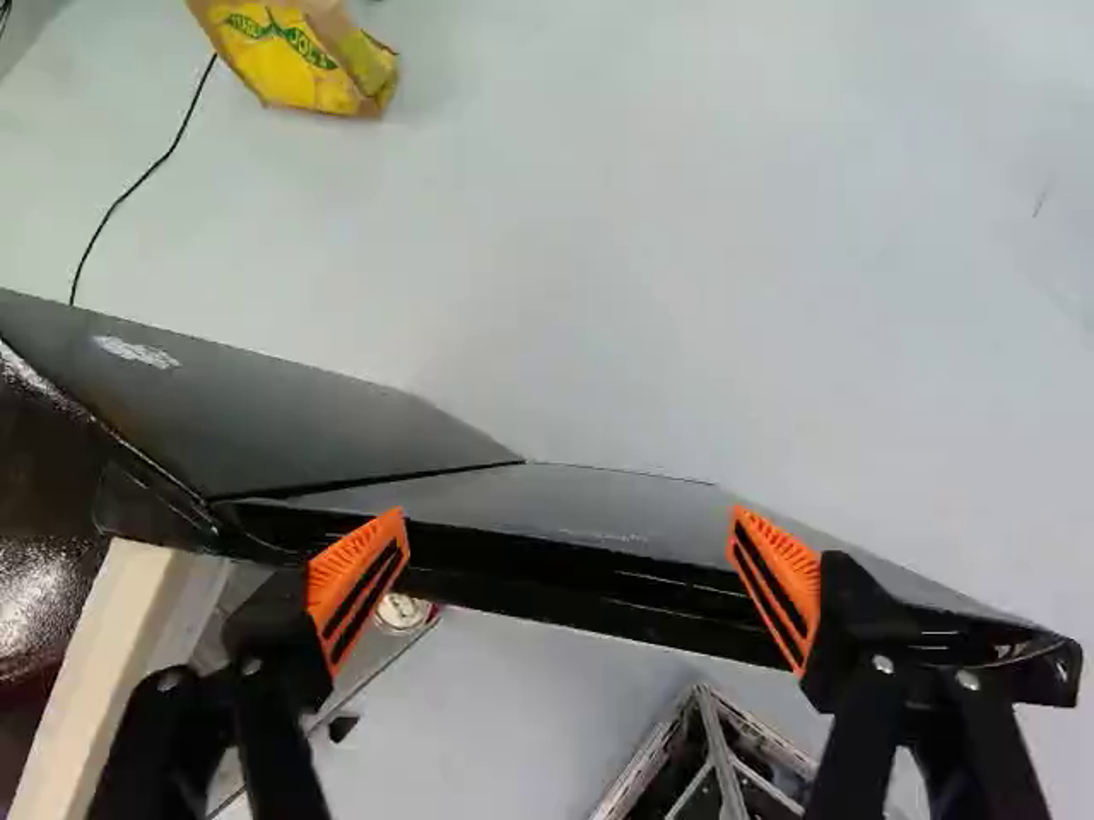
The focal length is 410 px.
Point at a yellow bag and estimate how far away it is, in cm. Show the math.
Location: (298, 52)
Edges: (224, 58), (395, 58)
Size in the image = 395 - 224 = 171 px
Actual size ~ 47.3 cm
Depth = focal length * actual size / size in the image = 410 * 47.3 / 171 = 113.4 cm
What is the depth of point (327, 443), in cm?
43.4
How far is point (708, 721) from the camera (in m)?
0.74
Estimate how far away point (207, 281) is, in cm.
123.6
